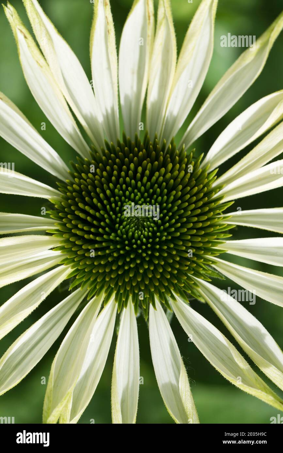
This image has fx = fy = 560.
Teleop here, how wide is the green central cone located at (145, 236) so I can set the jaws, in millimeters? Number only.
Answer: 35
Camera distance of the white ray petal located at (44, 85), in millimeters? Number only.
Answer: 103
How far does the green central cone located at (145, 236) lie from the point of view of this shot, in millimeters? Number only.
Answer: 108
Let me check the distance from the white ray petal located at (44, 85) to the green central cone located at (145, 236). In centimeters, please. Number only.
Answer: 3.4
